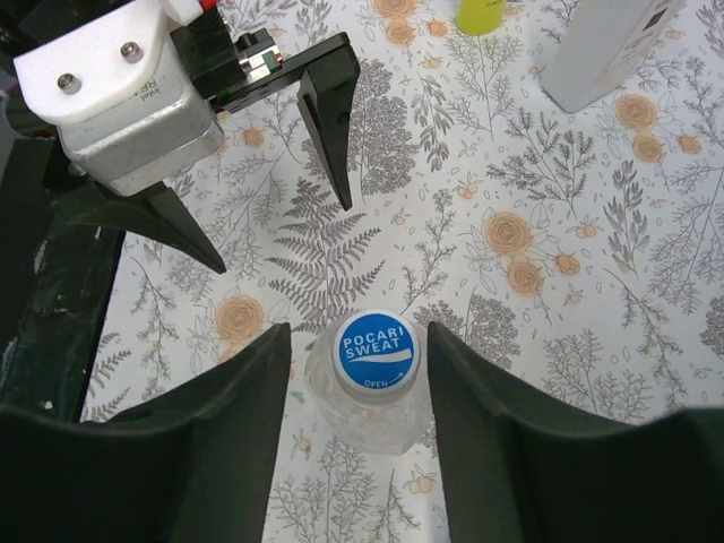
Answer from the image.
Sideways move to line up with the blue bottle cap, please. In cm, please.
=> right: 0.6 cm
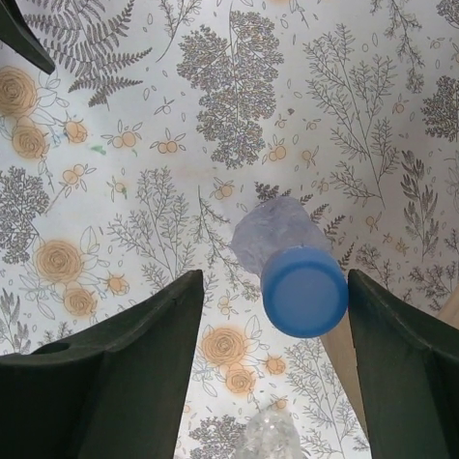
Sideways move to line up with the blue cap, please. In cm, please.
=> right: 1.1 cm
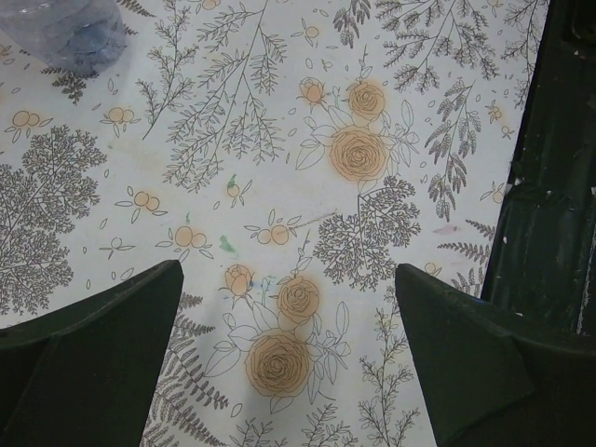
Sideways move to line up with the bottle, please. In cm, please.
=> left: 12.7 cm
